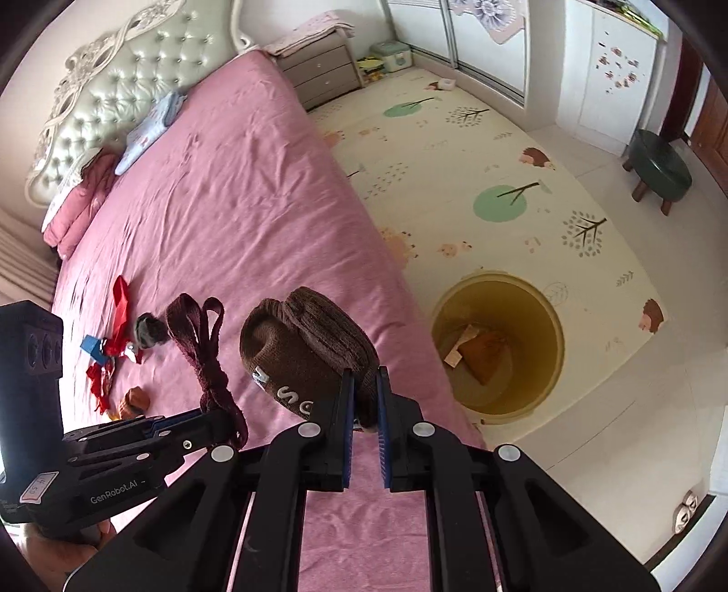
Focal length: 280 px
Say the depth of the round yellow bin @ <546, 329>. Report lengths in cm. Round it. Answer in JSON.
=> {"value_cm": 49}
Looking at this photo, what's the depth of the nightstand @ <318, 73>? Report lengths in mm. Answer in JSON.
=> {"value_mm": 1184}
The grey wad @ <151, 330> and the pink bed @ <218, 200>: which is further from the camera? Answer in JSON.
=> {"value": "pink bed"}
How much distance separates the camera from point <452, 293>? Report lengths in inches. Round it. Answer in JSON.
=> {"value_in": 21}
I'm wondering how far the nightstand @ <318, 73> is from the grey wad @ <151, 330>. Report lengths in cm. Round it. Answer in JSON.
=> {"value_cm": 162}
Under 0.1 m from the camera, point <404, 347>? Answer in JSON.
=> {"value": false}
